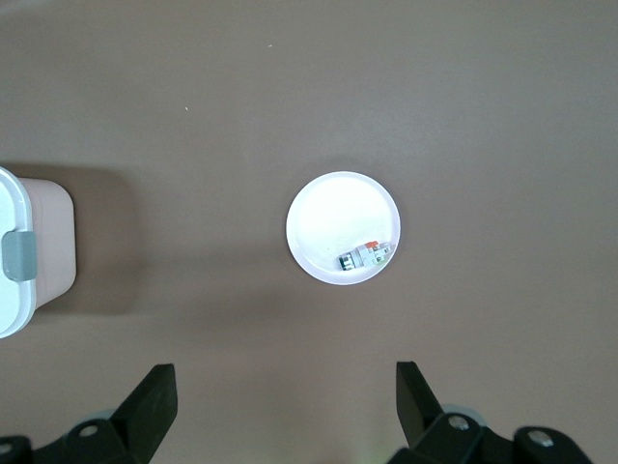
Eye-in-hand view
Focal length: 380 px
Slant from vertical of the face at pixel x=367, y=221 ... 89°
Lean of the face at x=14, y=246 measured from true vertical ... 87°
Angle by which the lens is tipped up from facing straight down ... 7°
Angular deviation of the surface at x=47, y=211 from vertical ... 12°
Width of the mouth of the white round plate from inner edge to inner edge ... 7 inches
